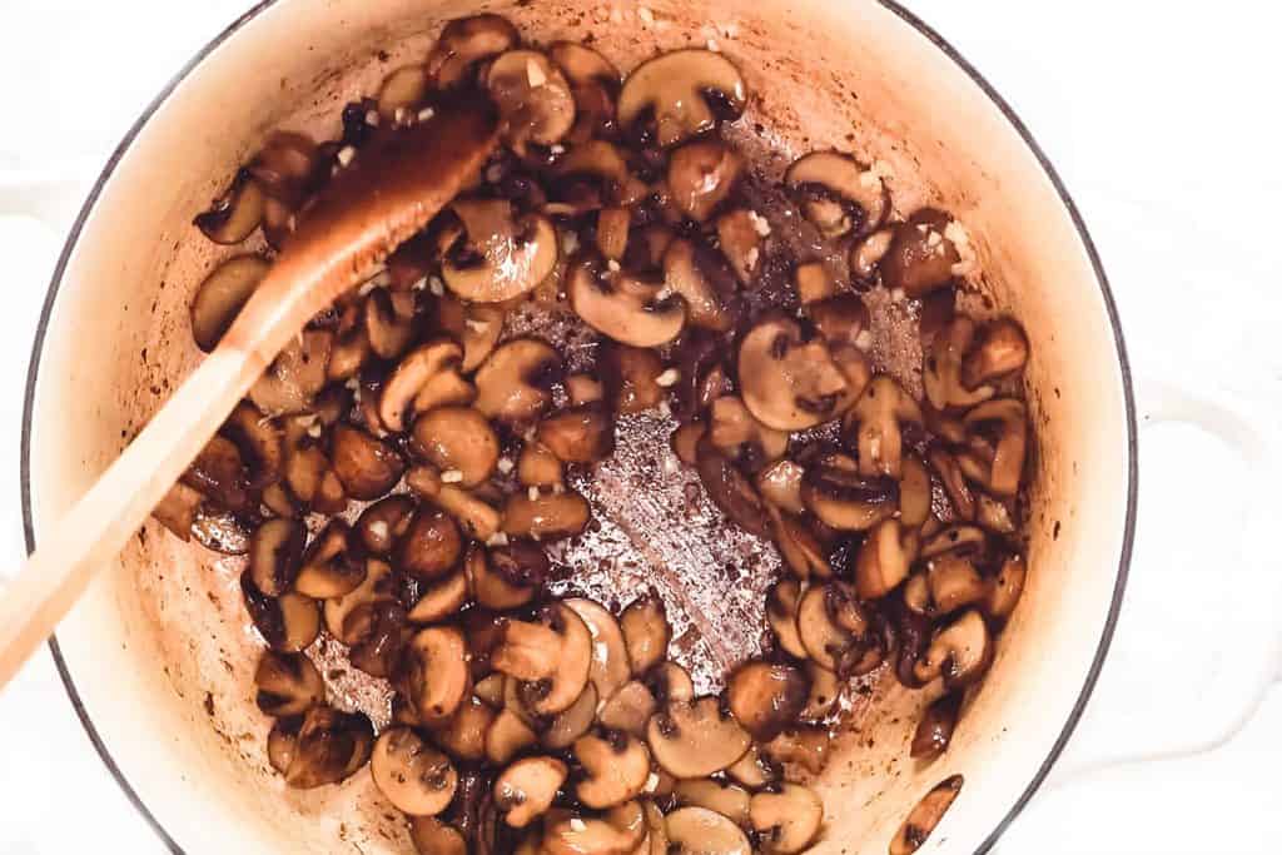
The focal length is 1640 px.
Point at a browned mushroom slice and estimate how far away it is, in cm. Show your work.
Pixel: (681, 95)
Opposite edges: (619, 112), (743, 79)
Apparent size = sqrt((743 - 619)^2 + (112 - 79)^2) = 128 px
Physical size: about 3.2 cm
Depth = focal length * physical size / apparent size = 1640 * 3.2 / 128 = 41.0 cm
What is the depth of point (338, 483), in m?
0.413
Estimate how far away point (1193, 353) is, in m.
0.406
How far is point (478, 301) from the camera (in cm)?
41.3
